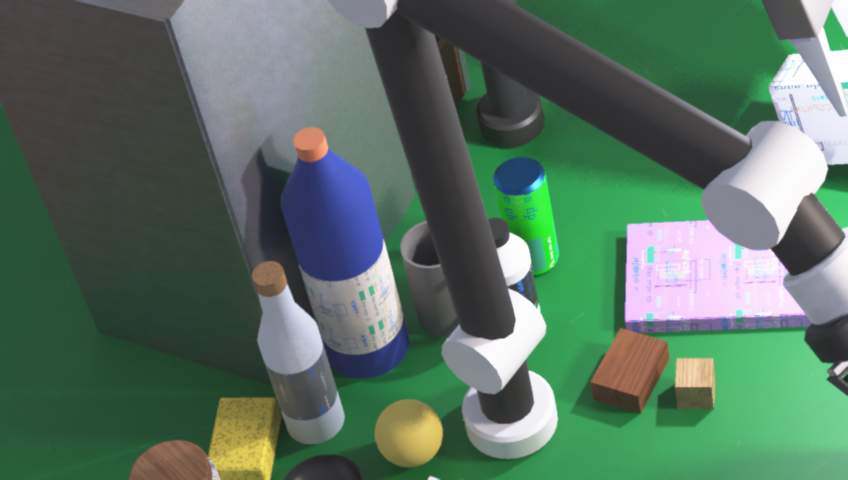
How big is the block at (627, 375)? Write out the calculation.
Actual size ≈ 7.9 cm
Edges: (612, 404), (648, 336)
Size in the image = sqrt((648 - 612)^2 + (404 - 336)^2) = 77 px
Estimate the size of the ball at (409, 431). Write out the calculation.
Actual size ≈ 6.5 cm
Edges: (409, 399), (409, 466)
Size in the image = 466 - 399 = 67 px
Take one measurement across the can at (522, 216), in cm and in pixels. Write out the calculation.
Actual size ≈ 4.9 cm
Edges: (505, 220), (551, 211)
Size in the image = sqrt((551 - 505)^2 + (220 - 211)^2) = 47 px
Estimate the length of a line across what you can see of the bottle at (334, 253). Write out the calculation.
Actual size ≈ 8.5 cm
Edges: (299, 264), (383, 240)
Size in the image = sqrt((383 - 299)^2 + (264 - 240)^2) = 87 px
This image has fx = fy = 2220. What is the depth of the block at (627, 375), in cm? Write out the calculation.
Depth = focal length * actual size / size in the image = 2220 * 7.9 / 77 = 227.8 cm
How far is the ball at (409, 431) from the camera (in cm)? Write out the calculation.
Depth = focal length * actual size / size in the image = 2220 * 6.5 / 67 = 215.4 cm
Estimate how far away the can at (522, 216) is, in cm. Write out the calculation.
Depth = focal length * actual size / size in the image = 2220 * 4.9 / 47 = 231.4 cm
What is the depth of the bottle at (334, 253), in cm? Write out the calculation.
Depth = focal length * actual size / size in the image = 2220 * 8.5 / 87 = 216.9 cm
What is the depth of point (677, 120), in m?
1.730
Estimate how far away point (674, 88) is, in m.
2.493
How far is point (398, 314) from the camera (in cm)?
226.0
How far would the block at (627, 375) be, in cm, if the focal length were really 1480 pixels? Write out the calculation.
Depth = focal length * actual size / size in the image = 1480 * 7.9 / 77 = 151.8 cm
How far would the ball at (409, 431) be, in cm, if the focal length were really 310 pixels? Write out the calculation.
Depth = focal length * actual size / size in the image = 310 * 6.5 / 67 = 30.1 cm
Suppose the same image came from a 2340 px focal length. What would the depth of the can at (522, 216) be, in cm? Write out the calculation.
Depth = focal length * actual size / size in the image = 2340 * 4.9 / 47 = 244.0 cm
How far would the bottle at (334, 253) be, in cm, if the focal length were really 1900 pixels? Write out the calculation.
Depth = focal length * actual size / size in the image = 1900 * 8.5 / 87 = 185.6 cm
